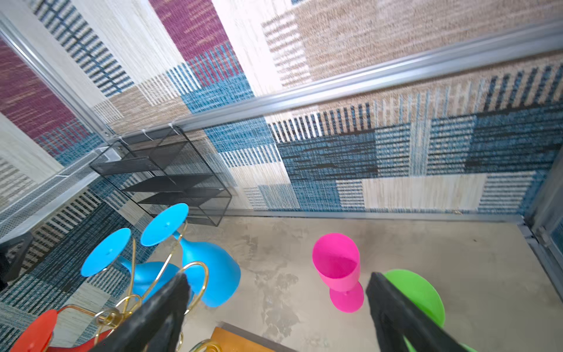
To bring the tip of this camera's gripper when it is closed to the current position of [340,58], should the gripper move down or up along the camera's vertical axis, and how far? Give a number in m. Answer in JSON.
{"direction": "up", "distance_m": 0.253}

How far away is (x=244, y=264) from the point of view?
24.01 inches

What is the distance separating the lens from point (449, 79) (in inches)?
13.70

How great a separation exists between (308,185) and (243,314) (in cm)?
37.3

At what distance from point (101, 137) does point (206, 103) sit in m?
0.506

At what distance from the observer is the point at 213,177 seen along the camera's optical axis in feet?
2.173

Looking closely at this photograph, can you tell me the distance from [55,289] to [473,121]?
3.846 feet

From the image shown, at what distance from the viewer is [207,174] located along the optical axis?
2.210 feet

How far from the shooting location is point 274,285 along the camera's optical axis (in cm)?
52.9

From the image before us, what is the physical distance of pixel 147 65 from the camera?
19.73 inches

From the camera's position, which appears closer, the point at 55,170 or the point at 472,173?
the point at 472,173

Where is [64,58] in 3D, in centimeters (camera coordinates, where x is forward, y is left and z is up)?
(56.6, 61.4, 30.9)

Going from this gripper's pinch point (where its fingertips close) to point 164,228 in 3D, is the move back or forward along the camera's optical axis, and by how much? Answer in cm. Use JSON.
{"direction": "forward", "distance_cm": 20.1}

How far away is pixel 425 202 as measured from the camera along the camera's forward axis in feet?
1.723

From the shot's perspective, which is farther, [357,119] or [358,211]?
[358,211]

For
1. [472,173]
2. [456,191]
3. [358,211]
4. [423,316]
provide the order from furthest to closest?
[358,211] > [456,191] > [472,173] > [423,316]

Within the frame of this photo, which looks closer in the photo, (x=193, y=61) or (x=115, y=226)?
(x=193, y=61)

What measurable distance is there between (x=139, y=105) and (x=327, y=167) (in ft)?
1.935

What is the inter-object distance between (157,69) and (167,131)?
6.16 inches

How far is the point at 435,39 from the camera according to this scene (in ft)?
1.041

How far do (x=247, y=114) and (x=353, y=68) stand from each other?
9.30 inches

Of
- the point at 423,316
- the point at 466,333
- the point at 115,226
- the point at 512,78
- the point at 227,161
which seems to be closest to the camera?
the point at 423,316

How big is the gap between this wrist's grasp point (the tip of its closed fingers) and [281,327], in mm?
457

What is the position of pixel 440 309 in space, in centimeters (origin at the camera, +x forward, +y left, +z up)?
(25.8, -21.2, -16.6)

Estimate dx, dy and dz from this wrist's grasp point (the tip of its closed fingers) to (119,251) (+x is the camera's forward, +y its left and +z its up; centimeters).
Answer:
(19.9, 23.4, -5.7)

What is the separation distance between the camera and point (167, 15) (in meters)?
0.405

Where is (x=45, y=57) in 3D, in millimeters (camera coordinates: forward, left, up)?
(588, 691, 325)
